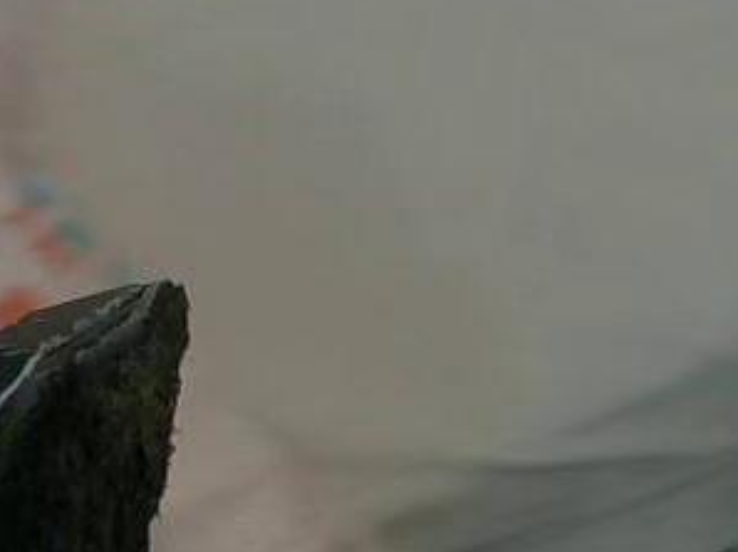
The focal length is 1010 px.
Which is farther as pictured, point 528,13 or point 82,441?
point 528,13

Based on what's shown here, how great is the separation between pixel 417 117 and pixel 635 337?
121mm

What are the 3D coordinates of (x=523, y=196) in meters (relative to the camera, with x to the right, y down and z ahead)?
(0.059, -0.030, 0.385)

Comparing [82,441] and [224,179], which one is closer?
[82,441]

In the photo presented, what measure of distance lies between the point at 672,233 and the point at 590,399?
0.069 meters

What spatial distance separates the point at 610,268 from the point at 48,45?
10.16 inches

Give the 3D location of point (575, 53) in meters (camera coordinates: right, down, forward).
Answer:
(0.082, -0.089, 0.400)

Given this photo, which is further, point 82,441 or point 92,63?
point 92,63

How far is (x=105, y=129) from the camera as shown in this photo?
1.378ft

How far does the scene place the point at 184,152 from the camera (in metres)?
0.412

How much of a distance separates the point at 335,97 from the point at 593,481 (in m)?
0.182

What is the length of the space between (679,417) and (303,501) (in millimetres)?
180

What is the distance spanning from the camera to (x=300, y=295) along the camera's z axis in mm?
387

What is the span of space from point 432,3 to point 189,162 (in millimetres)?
120

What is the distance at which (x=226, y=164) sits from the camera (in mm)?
407

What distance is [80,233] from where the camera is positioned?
1.035ft

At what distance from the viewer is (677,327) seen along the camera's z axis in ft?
1.203

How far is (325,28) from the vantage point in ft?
1.377

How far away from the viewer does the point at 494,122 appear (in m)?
0.396

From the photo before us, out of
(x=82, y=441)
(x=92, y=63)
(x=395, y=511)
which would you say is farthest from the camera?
(x=92, y=63)

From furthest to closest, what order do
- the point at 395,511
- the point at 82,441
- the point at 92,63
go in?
the point at 92,63 → the point at 395,511 → the point at 82,441

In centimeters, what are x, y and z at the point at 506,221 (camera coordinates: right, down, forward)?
(5.2, -2.0, 38.4)

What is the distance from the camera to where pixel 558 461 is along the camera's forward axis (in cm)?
37.4
